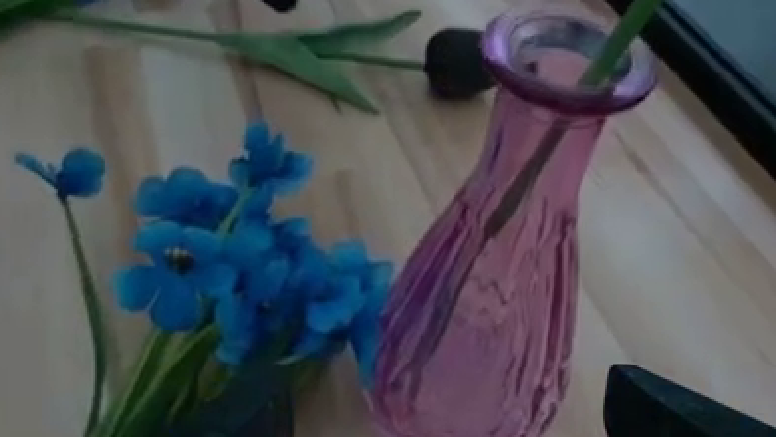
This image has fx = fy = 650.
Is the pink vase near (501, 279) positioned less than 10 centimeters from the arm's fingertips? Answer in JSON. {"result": true}
